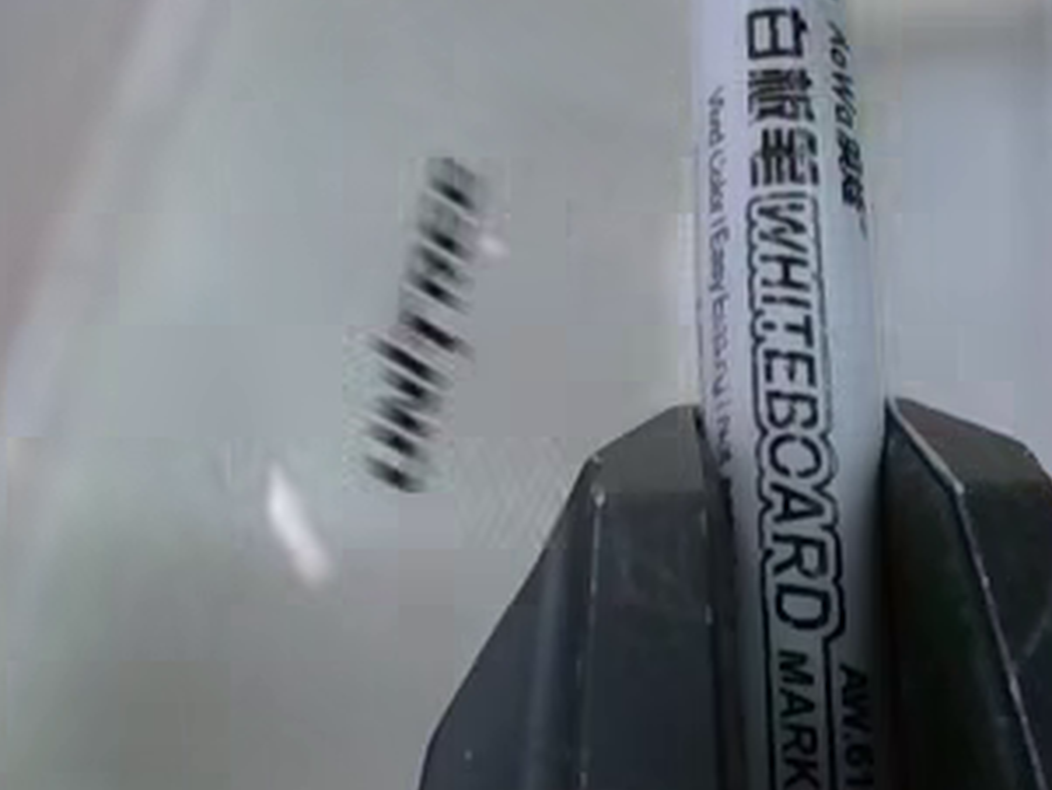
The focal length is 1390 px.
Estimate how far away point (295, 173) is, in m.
0.18
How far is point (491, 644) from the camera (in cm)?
7.2
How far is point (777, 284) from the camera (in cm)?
9.6
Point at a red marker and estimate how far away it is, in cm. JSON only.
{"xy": [784, 249], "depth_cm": 9.7}
